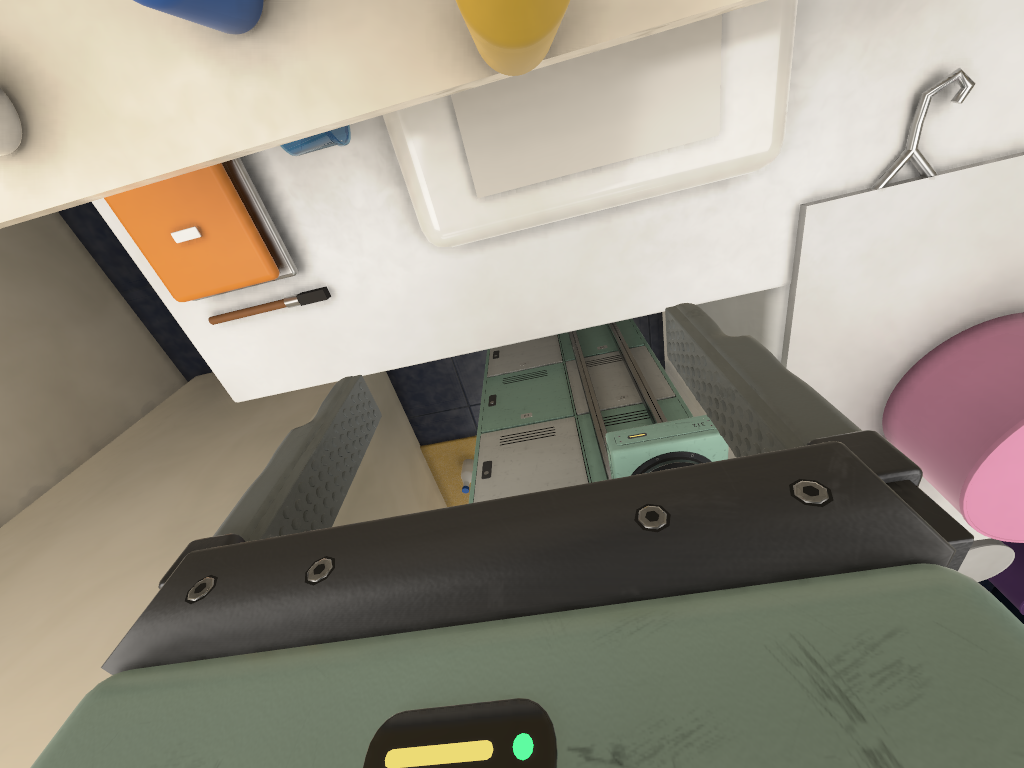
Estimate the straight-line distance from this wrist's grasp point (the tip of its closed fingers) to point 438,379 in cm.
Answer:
185.6

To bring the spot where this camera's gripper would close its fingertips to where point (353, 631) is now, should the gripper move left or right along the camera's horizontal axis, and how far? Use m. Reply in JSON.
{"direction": "left", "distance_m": 0.021}

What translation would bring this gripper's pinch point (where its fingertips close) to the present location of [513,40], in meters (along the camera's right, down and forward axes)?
(0.001, -0.170, 0.060)

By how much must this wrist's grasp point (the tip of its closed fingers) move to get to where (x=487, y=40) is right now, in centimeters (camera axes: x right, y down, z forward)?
(-1.3, -17.5, 6.6)

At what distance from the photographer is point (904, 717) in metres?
0.035

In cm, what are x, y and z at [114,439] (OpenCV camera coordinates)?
(-150.5, 21.0, 156.0)

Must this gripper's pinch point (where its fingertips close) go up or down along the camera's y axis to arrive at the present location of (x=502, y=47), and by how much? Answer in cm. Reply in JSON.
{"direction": "up", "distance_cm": 17.4}

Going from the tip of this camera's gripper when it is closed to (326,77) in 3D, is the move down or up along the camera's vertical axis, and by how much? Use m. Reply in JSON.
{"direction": "up", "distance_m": 0.245}

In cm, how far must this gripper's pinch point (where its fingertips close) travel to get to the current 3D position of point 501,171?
59.7

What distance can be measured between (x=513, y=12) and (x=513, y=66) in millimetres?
102

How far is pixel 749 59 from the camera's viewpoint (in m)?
0.583

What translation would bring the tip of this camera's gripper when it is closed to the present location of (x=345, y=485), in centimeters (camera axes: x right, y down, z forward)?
(-5.2, 3.9, -2.4)

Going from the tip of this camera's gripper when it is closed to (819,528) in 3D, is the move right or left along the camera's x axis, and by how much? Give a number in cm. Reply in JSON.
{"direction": "right", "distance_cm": 3.7}

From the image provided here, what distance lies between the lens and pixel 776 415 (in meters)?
0.086

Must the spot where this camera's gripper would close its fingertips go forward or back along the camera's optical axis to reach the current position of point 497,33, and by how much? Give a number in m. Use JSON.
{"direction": "forward", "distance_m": 0.056}

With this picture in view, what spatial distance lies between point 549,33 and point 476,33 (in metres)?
0.039

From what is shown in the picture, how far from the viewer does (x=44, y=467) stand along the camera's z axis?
54.91 inches

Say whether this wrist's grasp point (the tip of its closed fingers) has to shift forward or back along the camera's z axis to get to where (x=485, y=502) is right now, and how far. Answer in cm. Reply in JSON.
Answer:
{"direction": "back", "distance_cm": 8.5}

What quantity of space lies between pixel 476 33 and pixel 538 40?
33mm

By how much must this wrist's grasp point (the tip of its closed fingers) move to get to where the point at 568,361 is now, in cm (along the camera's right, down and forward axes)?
(18.4, -6.7, 119.3)
